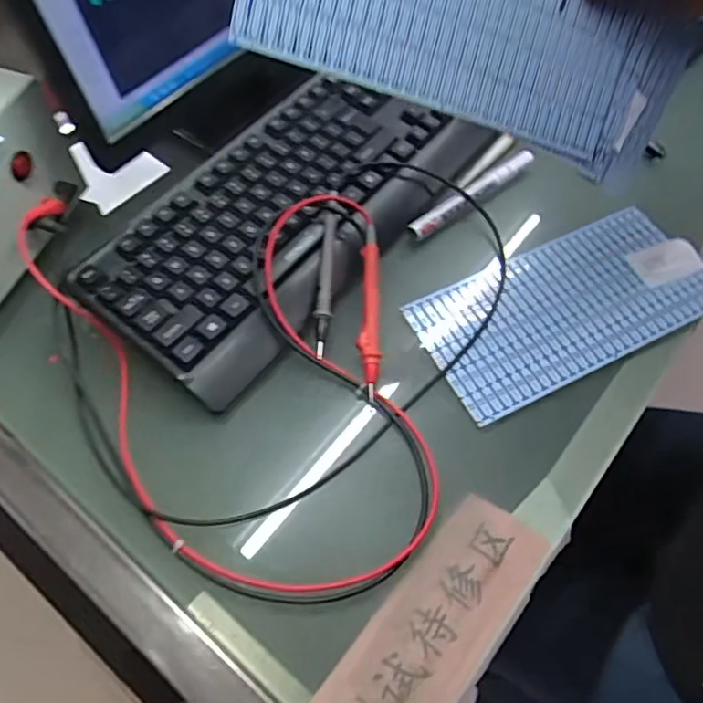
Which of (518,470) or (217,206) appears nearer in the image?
(518,470)

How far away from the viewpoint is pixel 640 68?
0.391 metres

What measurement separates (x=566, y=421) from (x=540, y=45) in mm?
248

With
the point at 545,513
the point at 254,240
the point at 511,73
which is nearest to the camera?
the point at 511,73

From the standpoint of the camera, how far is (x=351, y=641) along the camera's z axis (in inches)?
14.58

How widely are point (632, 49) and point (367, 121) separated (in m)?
0.223

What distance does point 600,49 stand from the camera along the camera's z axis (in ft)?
1.234

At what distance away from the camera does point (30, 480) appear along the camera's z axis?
41.9cm

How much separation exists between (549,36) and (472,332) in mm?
204

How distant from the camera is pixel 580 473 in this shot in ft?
1.374

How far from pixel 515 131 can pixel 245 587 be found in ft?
1.071

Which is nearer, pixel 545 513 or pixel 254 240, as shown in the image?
pixel 545 513

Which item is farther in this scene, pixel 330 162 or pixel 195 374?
pixel 330 162

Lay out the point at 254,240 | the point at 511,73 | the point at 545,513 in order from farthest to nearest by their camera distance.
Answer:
the point at 254,240
the point at 545,513
the point at 511,73

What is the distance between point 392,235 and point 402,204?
0.028 meters

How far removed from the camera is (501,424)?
0.434 meters

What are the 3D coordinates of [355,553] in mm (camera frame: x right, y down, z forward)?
(3, 127, 383)

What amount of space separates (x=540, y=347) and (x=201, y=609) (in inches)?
11.81

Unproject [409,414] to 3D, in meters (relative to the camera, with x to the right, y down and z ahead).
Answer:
(0.042, 0.046, 0.437)

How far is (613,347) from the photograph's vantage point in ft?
1.513

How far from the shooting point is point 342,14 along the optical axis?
12.64 inches

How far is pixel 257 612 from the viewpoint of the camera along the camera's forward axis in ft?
1.227

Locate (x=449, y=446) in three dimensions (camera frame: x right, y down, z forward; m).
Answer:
(0.069, 0.067, 0.426)
